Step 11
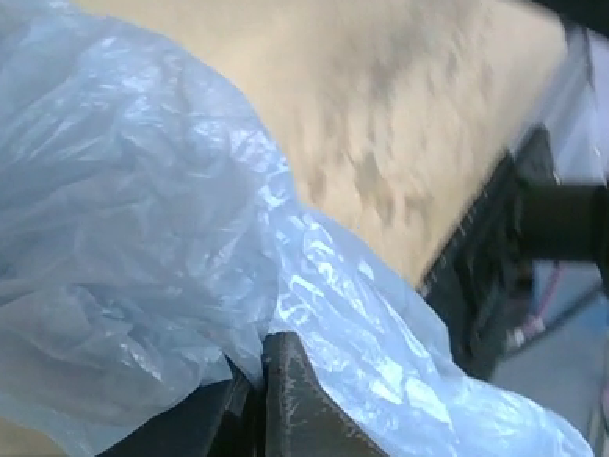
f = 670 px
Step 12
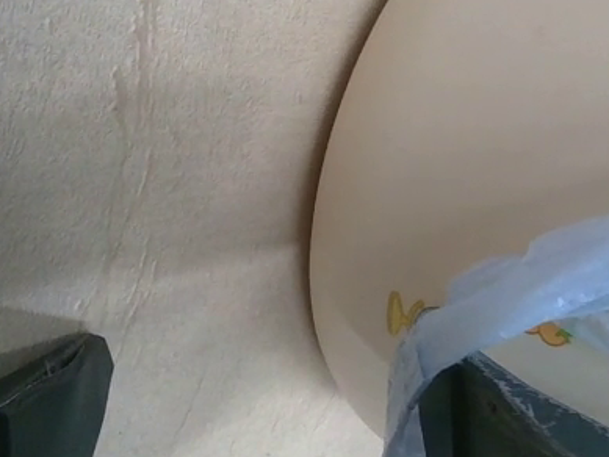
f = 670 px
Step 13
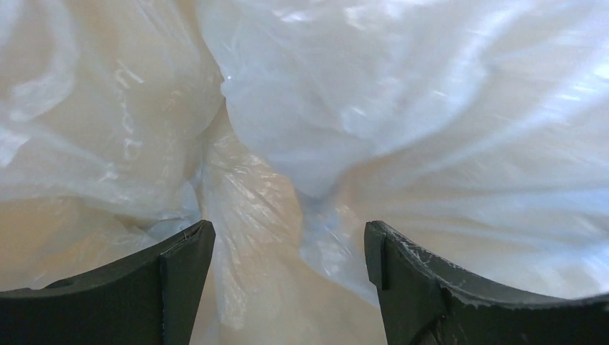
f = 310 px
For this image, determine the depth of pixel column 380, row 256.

12.4 centimeters

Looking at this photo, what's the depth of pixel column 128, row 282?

7.6 centimeters

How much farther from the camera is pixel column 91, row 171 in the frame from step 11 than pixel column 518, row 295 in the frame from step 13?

6.4 centimeters

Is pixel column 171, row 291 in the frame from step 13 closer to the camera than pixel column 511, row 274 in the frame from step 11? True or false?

true

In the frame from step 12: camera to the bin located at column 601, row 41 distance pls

13.1 centimeters

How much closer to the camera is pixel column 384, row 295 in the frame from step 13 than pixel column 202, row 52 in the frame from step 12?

2.4 centimeters

